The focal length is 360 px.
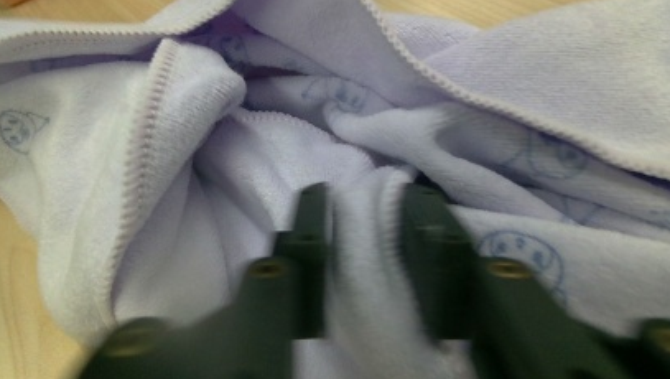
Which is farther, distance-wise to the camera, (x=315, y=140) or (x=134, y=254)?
(x=315, y=140)

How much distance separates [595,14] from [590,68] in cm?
3.1

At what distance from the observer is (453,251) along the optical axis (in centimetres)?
8.2

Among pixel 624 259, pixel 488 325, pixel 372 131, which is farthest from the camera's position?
pixel 372 131

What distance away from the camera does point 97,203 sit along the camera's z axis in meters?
0.10

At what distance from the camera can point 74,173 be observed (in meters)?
0.13

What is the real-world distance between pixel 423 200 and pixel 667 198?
0.08 metres

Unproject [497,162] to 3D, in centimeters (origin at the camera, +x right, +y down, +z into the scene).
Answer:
(6.2, -1.0, 13.7)

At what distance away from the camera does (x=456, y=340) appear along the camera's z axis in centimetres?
8.5

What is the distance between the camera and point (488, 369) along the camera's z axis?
68 millimetres

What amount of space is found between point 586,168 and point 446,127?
49 mm

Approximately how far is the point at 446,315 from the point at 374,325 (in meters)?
0.02

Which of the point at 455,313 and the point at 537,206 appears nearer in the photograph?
the point at 455,313

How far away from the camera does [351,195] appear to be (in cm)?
13.1

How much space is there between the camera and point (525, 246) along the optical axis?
10.5 centimetres

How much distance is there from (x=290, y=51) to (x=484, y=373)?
0.15 metres

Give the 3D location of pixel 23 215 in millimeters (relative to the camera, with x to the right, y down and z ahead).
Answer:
(-142, 12, 162)

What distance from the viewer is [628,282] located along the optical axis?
9.4 centimetres

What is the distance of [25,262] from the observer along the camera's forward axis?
15.6cm

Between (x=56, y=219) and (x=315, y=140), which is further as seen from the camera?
(x=315, y=140)

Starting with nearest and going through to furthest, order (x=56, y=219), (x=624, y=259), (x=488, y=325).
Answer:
(x=488, y=325) → (x=624, y=259) → (x=56, y=219)

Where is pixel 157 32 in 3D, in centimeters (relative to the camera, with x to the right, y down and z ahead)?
(-7.6, -6.7, 15.2)

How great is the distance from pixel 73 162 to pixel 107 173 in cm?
4.7
